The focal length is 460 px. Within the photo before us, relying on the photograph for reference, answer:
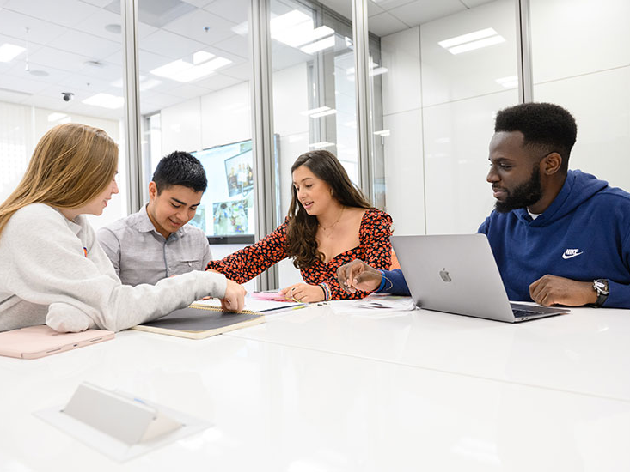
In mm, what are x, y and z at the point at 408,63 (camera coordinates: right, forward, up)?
(749, 3663, 1378)

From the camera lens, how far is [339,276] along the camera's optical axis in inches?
66.7

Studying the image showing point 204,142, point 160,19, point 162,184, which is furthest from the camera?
point 204,142

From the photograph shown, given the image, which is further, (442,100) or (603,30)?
(442,100)

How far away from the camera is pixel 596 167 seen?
2895mm

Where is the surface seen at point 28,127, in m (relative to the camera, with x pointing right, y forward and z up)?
(-1.67, 2.65, 0.63)

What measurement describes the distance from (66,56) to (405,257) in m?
2.60

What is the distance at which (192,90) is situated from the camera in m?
3.40

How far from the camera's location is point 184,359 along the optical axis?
86 centimetres

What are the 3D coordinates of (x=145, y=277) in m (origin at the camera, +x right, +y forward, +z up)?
(-0.80, 2.14, -0.20)

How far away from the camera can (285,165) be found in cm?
361

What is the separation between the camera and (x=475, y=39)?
3.35 meters

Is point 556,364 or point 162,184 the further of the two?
point 162,184

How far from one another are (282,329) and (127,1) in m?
2.61

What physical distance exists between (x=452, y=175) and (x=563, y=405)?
2985 millimetres

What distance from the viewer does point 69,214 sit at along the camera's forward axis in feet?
3.93

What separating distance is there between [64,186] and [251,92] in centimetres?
257

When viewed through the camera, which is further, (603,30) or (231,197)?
(231,197)

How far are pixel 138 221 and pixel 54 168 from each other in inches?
39.7

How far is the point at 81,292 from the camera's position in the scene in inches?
40.6

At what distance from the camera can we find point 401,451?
47 centimetres

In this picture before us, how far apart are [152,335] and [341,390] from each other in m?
0.60

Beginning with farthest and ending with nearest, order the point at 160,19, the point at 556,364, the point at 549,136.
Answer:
the point at 160,19 > the point at 549,136 > the point at 556,364
